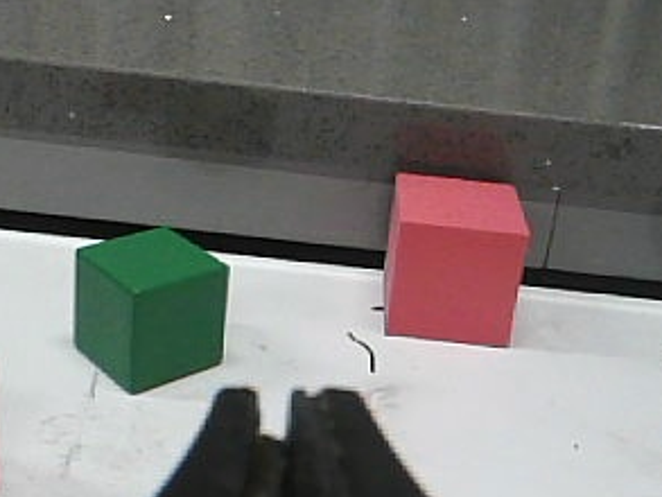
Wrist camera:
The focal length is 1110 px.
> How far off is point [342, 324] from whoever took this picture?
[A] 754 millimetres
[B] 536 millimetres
[B] 536 millimetres
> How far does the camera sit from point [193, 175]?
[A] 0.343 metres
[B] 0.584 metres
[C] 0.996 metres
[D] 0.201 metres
[B] 0.584 metres
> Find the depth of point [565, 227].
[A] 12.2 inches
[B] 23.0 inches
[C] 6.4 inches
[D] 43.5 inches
[B] 23.0 inches
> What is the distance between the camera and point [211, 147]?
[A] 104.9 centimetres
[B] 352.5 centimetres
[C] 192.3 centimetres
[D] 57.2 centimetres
[D] 57.2 centimetres
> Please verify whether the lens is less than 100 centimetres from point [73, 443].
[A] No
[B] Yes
[B] Yes
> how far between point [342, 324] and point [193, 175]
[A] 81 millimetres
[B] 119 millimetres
[B] 119 millimetres
